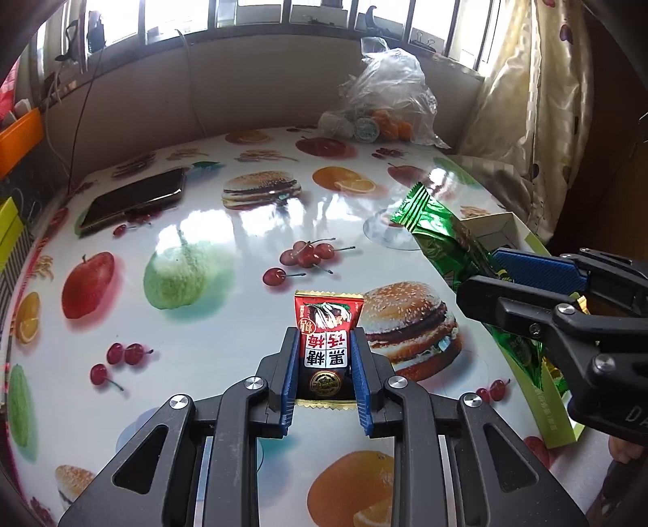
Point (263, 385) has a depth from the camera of 77 mm.
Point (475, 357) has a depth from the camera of 166 mm.
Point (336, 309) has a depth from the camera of 129 mm.
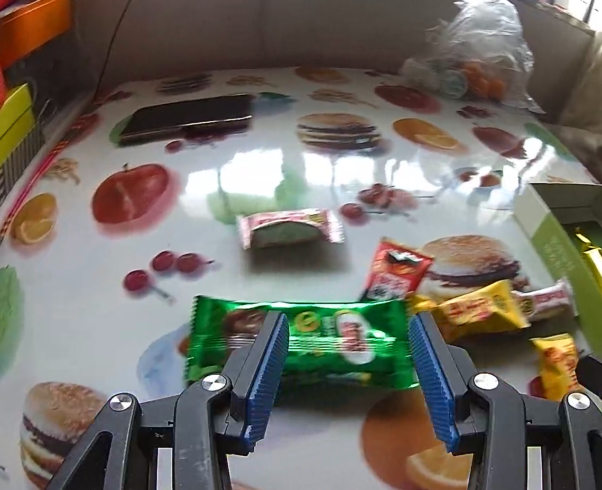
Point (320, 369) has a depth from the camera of 159 mm.
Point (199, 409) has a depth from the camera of 70 mm.
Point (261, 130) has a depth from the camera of 337 mm.
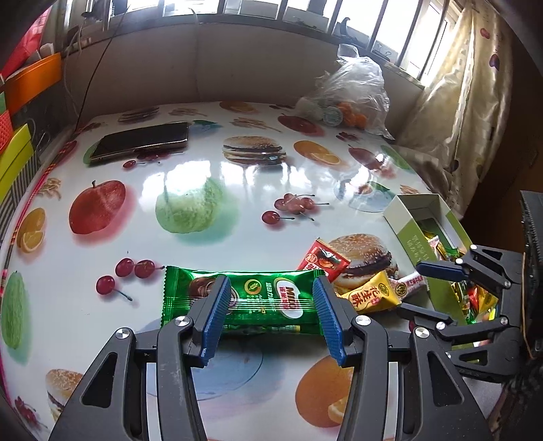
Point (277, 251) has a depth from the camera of 190 mm.
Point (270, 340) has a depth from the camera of 139 mm.
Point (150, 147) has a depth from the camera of 245 mm.
